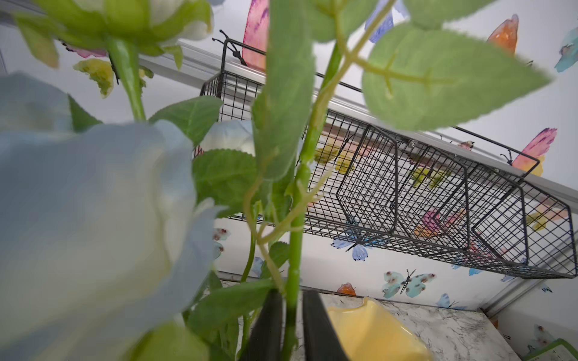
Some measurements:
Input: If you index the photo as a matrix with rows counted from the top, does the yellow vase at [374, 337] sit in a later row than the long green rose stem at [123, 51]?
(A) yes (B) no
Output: A
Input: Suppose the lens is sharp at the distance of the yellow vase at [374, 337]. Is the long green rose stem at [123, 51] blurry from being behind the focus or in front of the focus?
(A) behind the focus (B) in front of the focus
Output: B
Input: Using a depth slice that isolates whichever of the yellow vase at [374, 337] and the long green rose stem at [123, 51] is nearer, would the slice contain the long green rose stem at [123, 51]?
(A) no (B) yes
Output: B
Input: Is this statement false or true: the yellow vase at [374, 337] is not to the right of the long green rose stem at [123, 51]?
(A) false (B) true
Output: A
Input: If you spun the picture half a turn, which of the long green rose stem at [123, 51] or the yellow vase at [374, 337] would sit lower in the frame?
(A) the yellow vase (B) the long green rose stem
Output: B
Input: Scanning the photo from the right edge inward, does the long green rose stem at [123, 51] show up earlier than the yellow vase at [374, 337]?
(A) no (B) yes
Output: A
